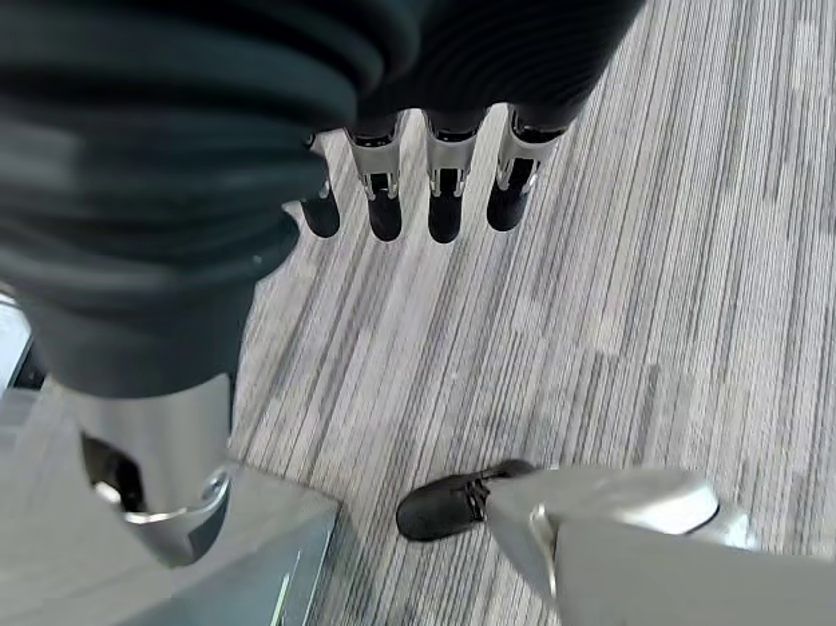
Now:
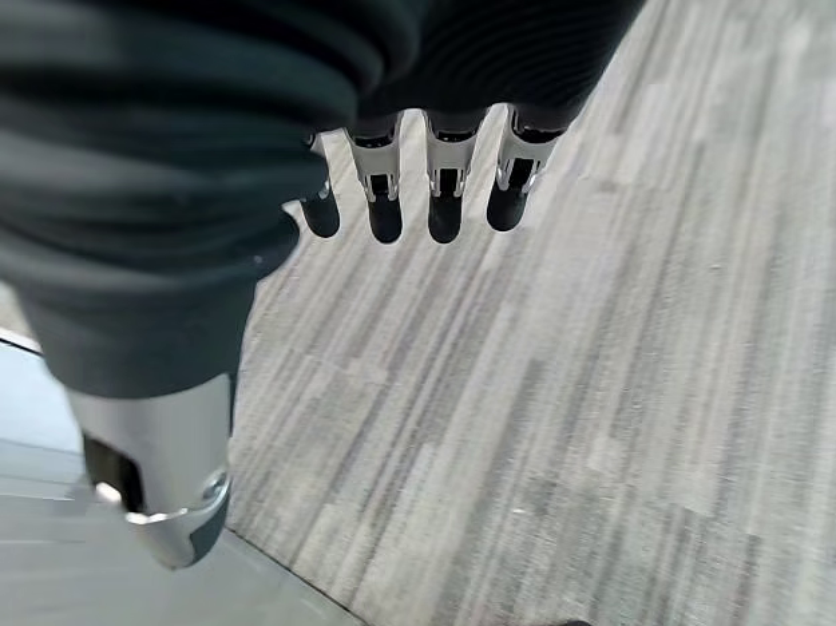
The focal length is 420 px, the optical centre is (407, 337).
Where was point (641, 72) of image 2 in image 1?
out of view
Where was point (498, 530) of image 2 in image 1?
[438, 395]
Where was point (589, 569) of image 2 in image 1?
[518, 413]
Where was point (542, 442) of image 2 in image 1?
[472, 312]
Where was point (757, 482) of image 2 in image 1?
[656, 320]
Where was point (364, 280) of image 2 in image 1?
hidden
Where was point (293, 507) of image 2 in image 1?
[238, 407]
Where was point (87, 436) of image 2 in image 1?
on the gripper
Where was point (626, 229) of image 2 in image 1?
hidden
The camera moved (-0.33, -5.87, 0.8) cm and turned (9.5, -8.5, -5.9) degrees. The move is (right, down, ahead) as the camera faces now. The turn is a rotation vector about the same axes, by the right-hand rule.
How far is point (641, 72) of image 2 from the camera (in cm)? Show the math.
In image 1: out of view, so can't triangulate
Depth: about 70.6 cm
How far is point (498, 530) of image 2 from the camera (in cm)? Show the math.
In image 1: (438, 395)
Lens distortion: small
With the camera's turn undone = (438, 395) rotated by (-9.5, 8.5, 5.9) degrees = (494, 477)
Parallax in y = 477 - 530 = -53 px
Pixels from centre = 477 - 337 = 140 px
Depth = (focal length * move down - pixels from centre * move ahead) / parallax = (420 * (-5.87) - 140 * 0.8) / (-53) = (-2465.4 - 112) / (-53) = -2577.4 / (-53) = 48.6 cm
